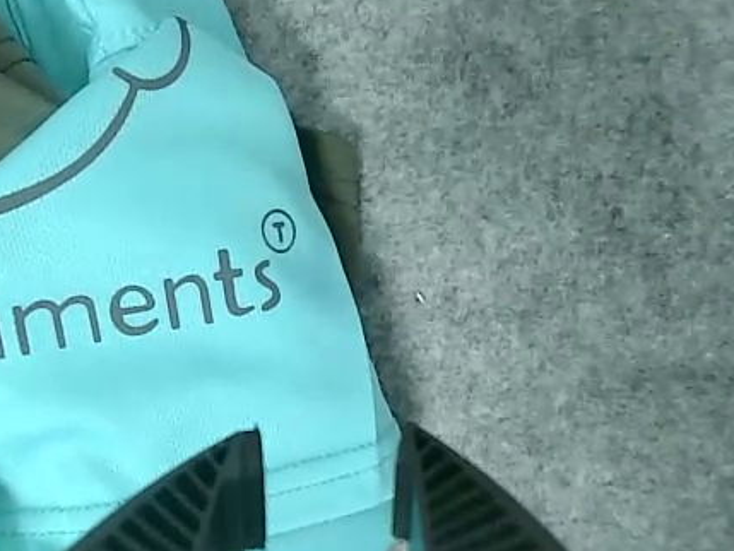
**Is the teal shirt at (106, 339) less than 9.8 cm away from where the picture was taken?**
no

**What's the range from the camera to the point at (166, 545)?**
9.8 cm

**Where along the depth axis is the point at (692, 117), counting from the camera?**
24.4 cm

